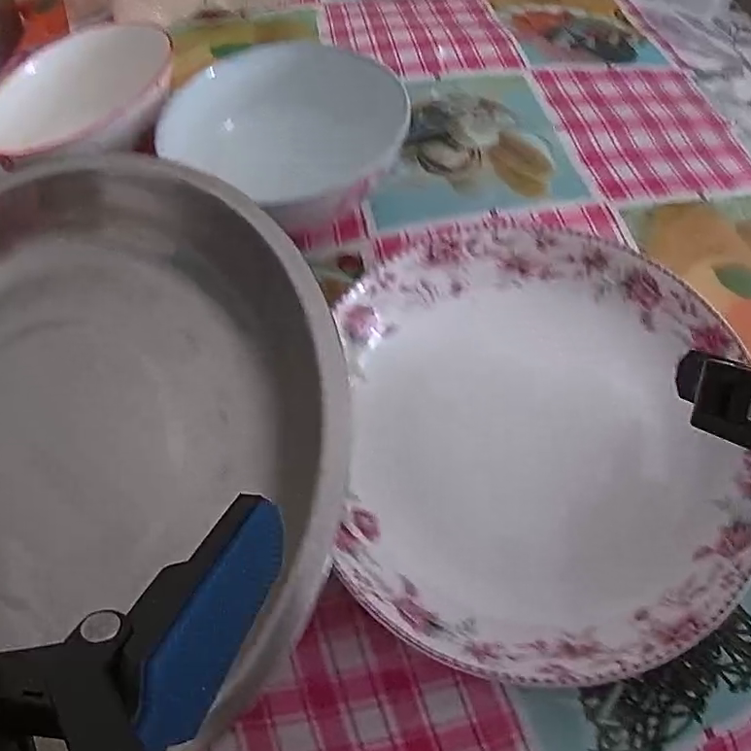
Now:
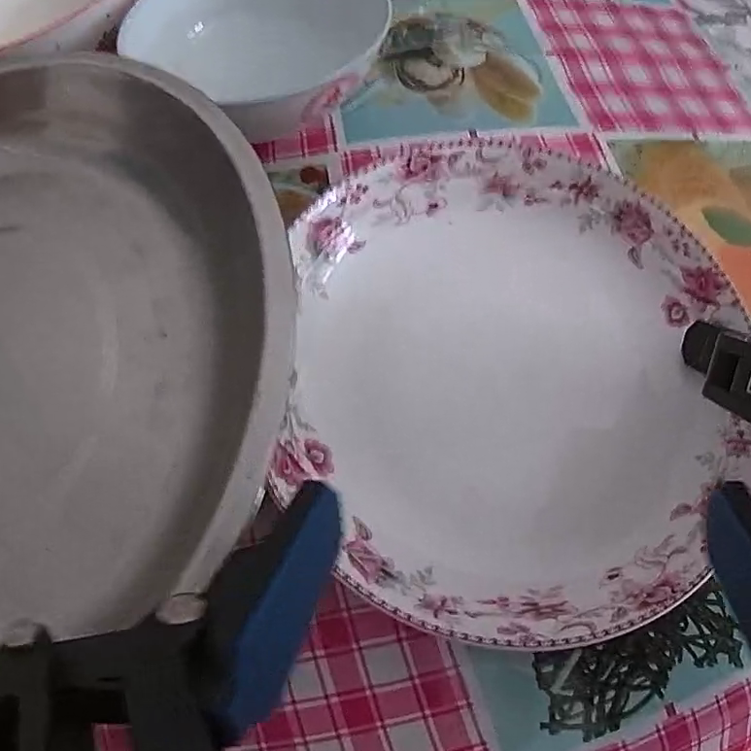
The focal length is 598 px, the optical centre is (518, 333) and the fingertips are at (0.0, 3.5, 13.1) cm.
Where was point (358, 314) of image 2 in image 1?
[394, 392]
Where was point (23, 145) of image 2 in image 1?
[73, 242]
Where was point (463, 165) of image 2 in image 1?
[481, 248]
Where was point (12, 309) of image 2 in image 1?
[76, 395]
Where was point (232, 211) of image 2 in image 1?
[279, 301]
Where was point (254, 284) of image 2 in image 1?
[307, 367]
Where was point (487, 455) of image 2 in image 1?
[526, 512]
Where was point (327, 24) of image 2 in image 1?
[349, 118]
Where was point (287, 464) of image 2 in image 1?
[340, 533]
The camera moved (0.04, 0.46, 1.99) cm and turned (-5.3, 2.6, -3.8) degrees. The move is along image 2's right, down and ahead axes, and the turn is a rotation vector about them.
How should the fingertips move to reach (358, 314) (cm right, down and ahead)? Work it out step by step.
In image 1: (394, 392)
Lens distortion: too large to triangulate
Depth ≈ 20.3 cm
Right of the camera ≈ -5.6 cm
Down from the camera ≈ -0.7 cm
From the fingertips = (right, down, depth) - fingertips = (-5.6, -0.7, 20.3) - (0.0, 3.5, 13.1) = (-5.6, -4.2, 7.2) cm
Between the fingers? no
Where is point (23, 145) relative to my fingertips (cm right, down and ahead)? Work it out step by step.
In image 1: (73, 242)
Lens distortion: too large to triangulate
Depth ≈ 16.2 cm
Right of the camera ≈ -19.0 cm
Down from the camera ≈ -7.3 cm
From the fingertips = (right, down, depth) - fingertips = (-19.0, -7.3, 16.2) - (0.0, 3.5, 13.1) = (-19.0, -10.8, 3.1) cm
Between the fingers? no
